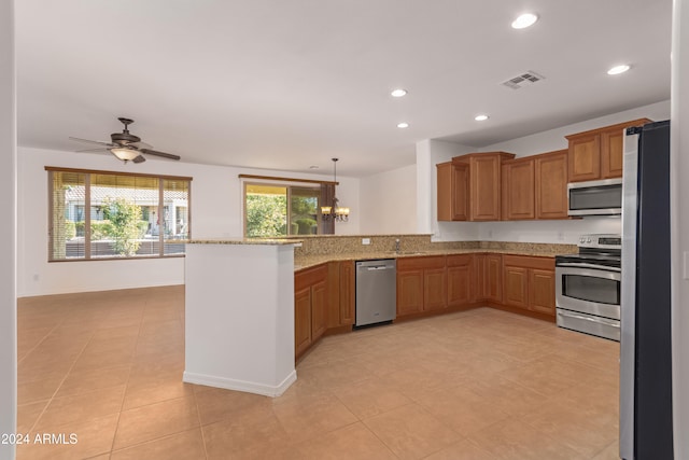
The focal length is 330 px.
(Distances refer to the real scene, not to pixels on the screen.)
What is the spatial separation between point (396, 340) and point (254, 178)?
5579 mm

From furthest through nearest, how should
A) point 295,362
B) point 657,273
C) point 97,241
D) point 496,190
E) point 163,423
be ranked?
point 97,241, point 496,190, point 295,362, point 163,423, point 657,273

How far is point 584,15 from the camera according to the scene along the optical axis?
221 centimetres

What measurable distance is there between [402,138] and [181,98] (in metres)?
3.27

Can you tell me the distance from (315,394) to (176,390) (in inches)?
43.6

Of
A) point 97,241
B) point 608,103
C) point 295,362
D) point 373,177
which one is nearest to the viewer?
point 295,362

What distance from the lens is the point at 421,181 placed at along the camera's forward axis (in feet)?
18.0

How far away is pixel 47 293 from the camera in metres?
6.05

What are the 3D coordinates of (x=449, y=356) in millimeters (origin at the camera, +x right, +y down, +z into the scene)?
(1036, 1243, 3223)

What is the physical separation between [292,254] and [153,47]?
6.54 feet

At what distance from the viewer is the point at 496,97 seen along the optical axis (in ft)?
11.9

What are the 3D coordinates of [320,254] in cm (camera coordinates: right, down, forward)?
(-32, 33, 433)

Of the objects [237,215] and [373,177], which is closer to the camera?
[237,215]

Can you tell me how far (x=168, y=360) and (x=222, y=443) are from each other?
1584mm

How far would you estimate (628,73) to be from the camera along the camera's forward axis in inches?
121

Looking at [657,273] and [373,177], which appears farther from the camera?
[373,177]

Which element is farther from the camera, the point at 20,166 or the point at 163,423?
the point at 20,166

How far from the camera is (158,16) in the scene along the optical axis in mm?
2217

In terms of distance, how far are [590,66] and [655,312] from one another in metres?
2.40

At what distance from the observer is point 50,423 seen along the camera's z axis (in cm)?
211

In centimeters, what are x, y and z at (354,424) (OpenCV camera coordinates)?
(7, 125, 209)

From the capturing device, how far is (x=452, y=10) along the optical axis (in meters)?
2.17

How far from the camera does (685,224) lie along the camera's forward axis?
118cm
